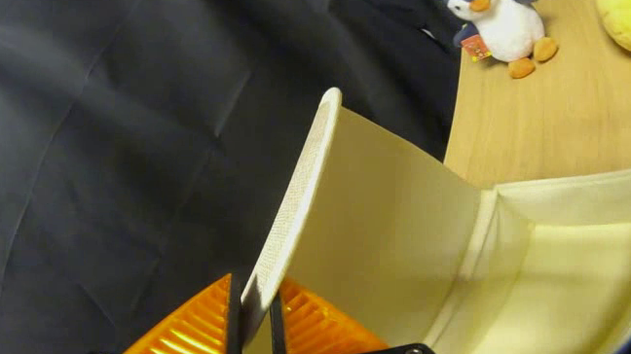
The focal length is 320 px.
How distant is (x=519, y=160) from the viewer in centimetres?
42.5

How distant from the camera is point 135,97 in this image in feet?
2.07

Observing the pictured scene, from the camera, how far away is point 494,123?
19.32 inches

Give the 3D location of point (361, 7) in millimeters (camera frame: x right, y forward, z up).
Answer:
(151, 758, 523)

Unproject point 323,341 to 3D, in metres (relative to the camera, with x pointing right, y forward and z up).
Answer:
(0.006, 0.095, -0.064)

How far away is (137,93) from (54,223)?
42.1 cm

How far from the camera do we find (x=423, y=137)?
1000 millimetres

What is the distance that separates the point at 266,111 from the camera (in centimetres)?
77.5

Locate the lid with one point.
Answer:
(298, 193)

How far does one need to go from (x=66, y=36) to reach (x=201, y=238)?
2.233 ft

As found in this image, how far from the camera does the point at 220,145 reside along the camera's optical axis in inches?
28.85

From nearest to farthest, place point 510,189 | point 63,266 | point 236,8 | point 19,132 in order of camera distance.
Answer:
point 510,189
point 19,132
point 63,266
point 236,8

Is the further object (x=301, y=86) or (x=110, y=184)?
(x=301, y=86)

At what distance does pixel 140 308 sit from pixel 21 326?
0.41 m

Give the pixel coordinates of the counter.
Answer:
(589, 104)

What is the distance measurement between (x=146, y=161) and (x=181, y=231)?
21.0cm

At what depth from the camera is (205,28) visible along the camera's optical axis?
0.67m

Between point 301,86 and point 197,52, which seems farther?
point 301,86

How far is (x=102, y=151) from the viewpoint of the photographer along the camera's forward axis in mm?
608
